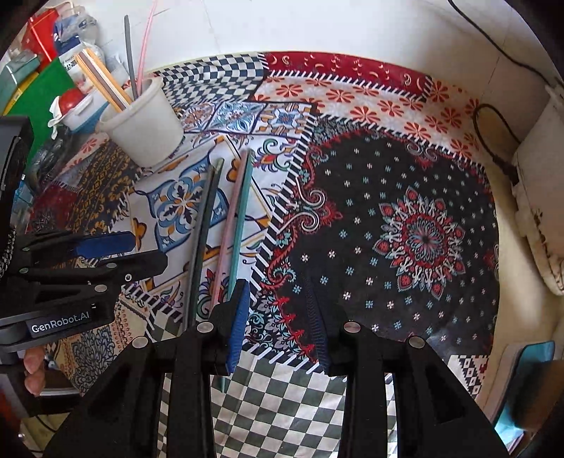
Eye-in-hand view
[INFO] the spot at <173, 122> distance to camera: 9.0 inches.
[INFO] the cup located at <147, 126>–the teal stick located at <241, 218> distance: 6.2 inches.
[INFO] point-to-point distance the spot at <173, 122>–the spot at <329, 69>: 9.3 inches.
[INFO] depth reading for the teal stick located at <241, 218>: 7.7 inches.
